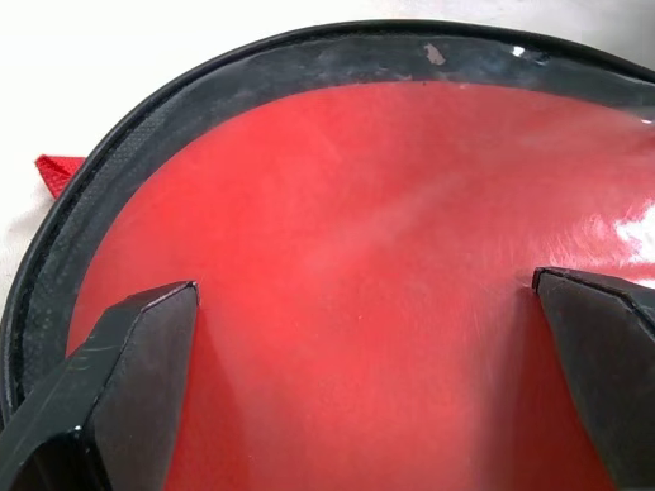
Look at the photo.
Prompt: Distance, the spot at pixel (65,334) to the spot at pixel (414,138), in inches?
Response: 3.6 inches.

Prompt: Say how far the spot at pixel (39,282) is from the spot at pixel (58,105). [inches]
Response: 3.1 inches.

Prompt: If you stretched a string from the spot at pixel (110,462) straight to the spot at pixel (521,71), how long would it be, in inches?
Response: 5.4 inches.

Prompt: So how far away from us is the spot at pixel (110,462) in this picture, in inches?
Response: 2.4 inches.

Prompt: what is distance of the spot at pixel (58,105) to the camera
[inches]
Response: 6.1 inches.

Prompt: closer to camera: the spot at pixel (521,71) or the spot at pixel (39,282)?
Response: The spot at pixel (39,282).

